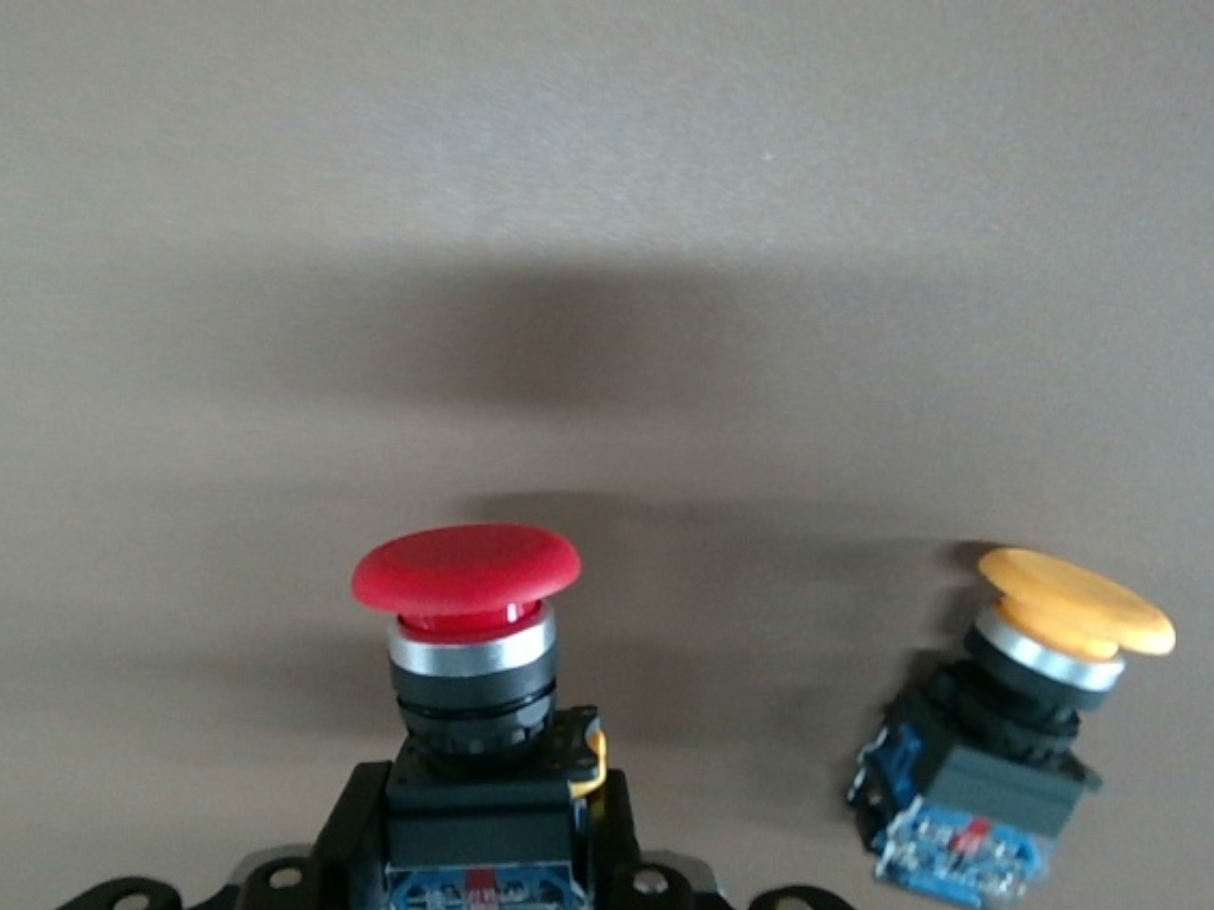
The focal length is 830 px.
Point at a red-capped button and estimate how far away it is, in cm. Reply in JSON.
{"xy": [461, 579], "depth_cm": 13.9}
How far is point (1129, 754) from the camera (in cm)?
21.0
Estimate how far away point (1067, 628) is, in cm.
17.5
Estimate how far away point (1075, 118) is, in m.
0.170
